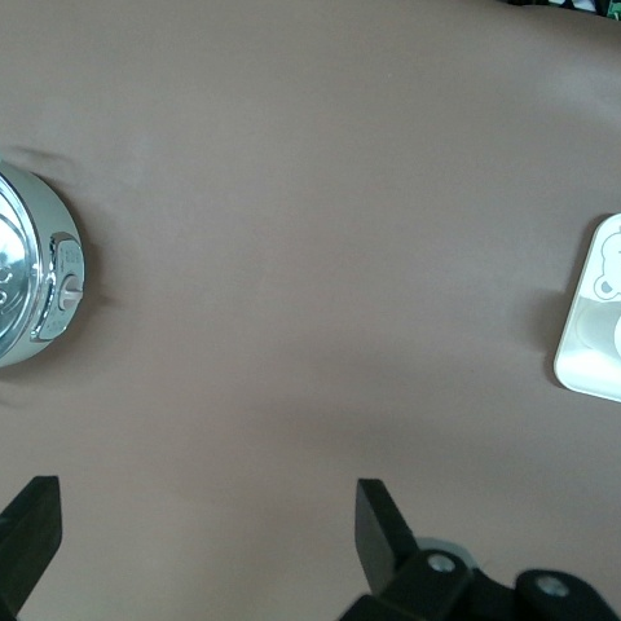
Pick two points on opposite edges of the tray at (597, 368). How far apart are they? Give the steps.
Actual span ≈ 21.2 cm
Edge pixels: (601, 223), (601, 397)
Span in pixels = 397 − 223 = 174 px
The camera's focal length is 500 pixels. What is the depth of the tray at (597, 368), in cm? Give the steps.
Depth = focal length × actual span / span in pixels = 500 × 21.2 / 174 = 60.9 cm
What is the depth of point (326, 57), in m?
0.595
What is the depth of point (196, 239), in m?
0.620
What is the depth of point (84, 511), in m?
0.658
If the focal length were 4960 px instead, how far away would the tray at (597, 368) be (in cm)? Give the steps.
Depth = focal length × actual span / span in pixels = 4960 × 21.2 / 174 = 604.3 cm
